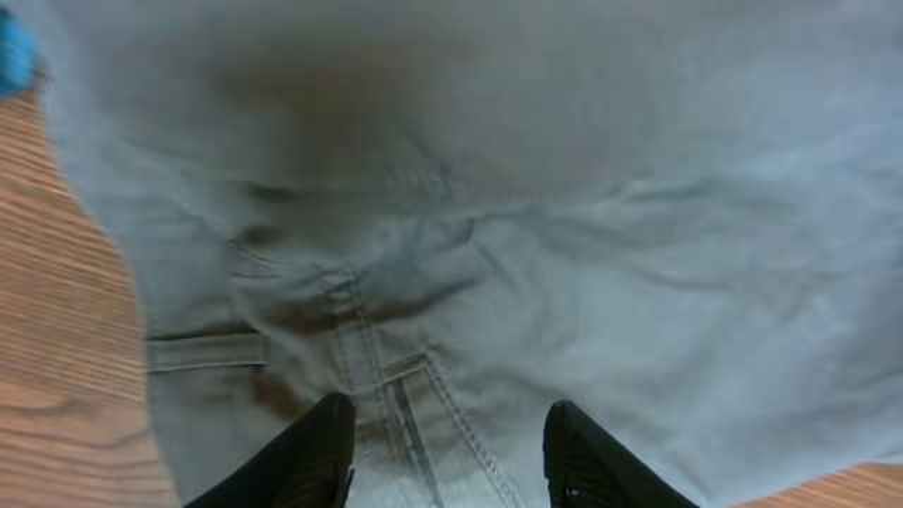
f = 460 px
In the wrist camera view, aligning the jaws with the grey fabric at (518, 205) takes a move of 1in to the right and 0in up.
The grey fabric appears at a camera distance of 8in.
